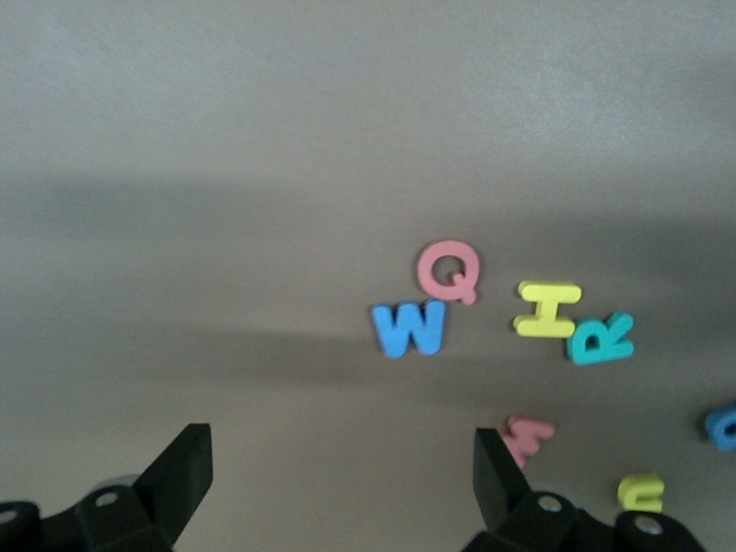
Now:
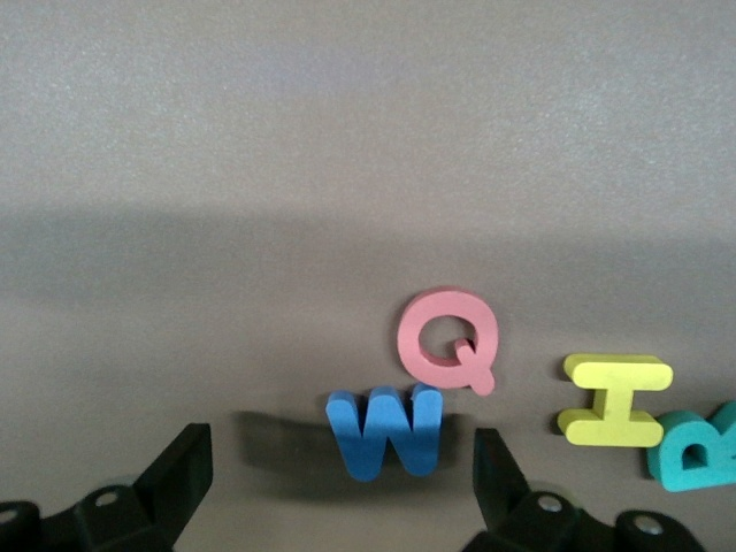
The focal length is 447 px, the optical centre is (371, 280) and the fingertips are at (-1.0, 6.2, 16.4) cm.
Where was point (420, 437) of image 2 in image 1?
[430, 330]
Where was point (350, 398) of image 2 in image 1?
[386, 307]
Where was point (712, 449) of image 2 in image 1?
[603, 338]
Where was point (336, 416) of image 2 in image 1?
[378, 318]
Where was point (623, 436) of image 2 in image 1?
[551, 330]
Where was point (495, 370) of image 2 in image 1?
[476, 290]
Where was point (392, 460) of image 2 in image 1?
[412, 345]
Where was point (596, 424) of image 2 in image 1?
[535, 323]
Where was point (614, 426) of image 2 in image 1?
[546, 324]
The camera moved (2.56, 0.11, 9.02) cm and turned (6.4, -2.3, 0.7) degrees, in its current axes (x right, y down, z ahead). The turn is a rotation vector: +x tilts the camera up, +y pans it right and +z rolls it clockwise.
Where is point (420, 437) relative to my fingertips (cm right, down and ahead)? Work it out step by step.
Match in image 1: (430, 330)
Lens distortion: small
With the camera's turn undone = (430, 330) rotated by (-6.4, 2.3, -0.7) degrees = (451, 381)
Disparity in y = 381 - 437 = -56 px
Pixels from centre = 381 - 280 = 101 px
Depth = (focal length * move down - pixels from centre * move ahead) / disparity = (447 * 0.11 - 101 * 9.02) / (-56) = (49.17 - 911.02) / (-56) = -861.85 / (-56) = 15.4 cm
Right of the camera = (x - centre x) * depth / focal length = (420 - 371) * 15.4 / 447 = 1.7 cm
Down from the camera = (y - centre y) * depth / focal length = (437 - 280) * 15.4 / 447 = 5.4 cm
Offset = (right, down, depth) - fingertips = (1.7, 5.4, 15.4) - (-1.0, 6.2, 16.4) = (2.7, -0.8, -1.0) cm
Would closing now pinch that exact spot? maybe
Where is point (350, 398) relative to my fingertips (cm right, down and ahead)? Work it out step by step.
Match in image 1: (386, 307)
Lens distortion: small
With the camera's turn undone = (386, 307) rotated by (-6.4, 2.3, -0.7) degrees = (405, 357)
Disparity in x = 405 - 350 = 55 px
Pixels from centre = 405 - 371 = 34 px
Depth = (focal length * move right - pixels from centre * move ahead) / disparity = (447 * 2.56 - 34 * 9.02) / 55 = (1144.32 - 306.68) / 55 = 837.64 / 55 = 15.2 cm
Right of the camera = (x - centre x) * depth / focal length = (350 - 371) * 15.2 / 447 = -0.7 cm
Down from the camera = (y - centre y) * depth / focal length = (398 - 280) * 15.2 / 447 = 4.0 cm
Offset = (right, down, depth) - fingertips = (-0.7, 4.0, 15.2) - (-1.0, 6.2, 16.4) = (0.3, -2.2, -1.2) cm
Would closing now pinch that exact spot? no
